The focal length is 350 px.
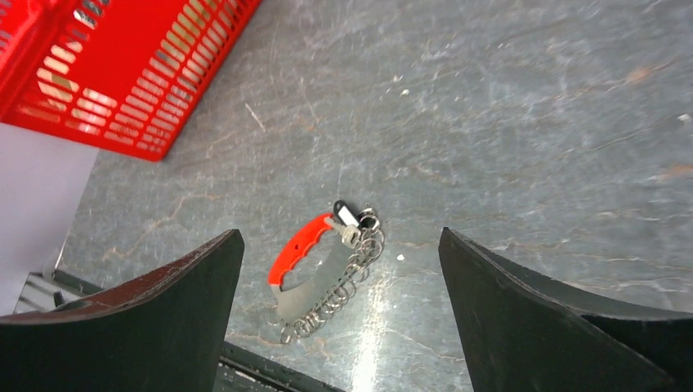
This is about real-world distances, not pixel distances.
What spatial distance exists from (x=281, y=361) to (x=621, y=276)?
35.2 centimetres

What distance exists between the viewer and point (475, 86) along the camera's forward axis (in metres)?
0.400

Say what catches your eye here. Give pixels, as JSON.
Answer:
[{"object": "keyring", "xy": [315, 282]}]

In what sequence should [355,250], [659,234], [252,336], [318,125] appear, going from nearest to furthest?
[659,234], [355,250], [252,336], [318,125]

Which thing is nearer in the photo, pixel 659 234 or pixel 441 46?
pixel 659 234

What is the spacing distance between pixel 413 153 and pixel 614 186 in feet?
0.638

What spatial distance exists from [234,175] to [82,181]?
0.425 meters

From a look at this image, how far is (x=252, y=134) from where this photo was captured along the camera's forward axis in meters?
0.523

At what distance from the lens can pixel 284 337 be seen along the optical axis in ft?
1.359

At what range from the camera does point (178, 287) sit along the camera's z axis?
93mm

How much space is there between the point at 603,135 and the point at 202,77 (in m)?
0.552

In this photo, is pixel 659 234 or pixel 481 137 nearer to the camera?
pixel 659 234

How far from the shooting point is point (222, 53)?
0.578 m

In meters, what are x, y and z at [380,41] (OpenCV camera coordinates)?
(0.047, -0.209, 0.472)

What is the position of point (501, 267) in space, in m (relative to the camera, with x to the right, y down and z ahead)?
(0.045, 0.020, 0.101)

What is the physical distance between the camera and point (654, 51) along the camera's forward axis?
0.335 m

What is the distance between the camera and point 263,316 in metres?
0.434

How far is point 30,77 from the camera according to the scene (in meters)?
0.390
